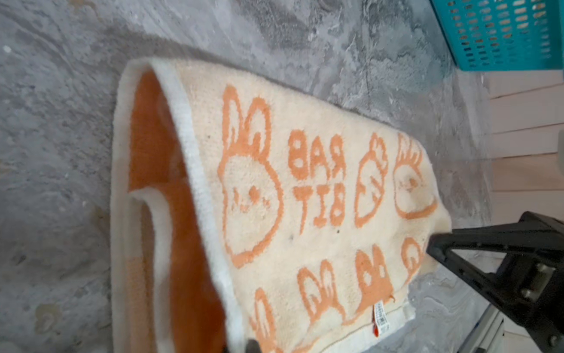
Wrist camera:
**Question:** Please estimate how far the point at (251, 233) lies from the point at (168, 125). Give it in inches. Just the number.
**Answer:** 2.1

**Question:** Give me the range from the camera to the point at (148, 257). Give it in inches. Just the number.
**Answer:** 4.0

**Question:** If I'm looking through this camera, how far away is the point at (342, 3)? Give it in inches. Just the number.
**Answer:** 9.0

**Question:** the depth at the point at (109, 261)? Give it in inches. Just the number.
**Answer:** 3.8

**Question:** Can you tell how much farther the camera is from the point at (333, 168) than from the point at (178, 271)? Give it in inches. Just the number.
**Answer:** 2.9

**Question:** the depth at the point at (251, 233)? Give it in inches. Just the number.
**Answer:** 4.7

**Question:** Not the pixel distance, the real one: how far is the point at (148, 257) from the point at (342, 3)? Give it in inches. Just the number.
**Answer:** 8.5

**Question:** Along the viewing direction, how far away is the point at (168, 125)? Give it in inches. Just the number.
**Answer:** 4.2

